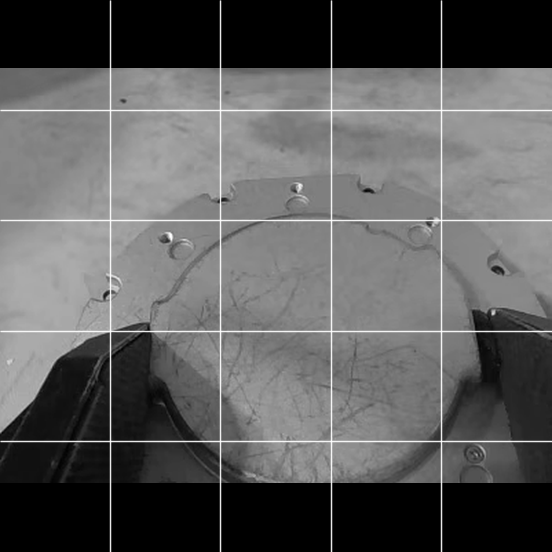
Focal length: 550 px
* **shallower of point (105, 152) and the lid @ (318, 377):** The lid @ (318, 377)
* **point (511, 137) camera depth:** 18.6cm
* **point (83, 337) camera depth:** 10.5cm
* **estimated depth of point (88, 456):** 6.6cm
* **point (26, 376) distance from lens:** 15.6cm
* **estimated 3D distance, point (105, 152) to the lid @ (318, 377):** 15.3cm
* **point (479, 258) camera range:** 11.1cm
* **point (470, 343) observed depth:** 9.6cm
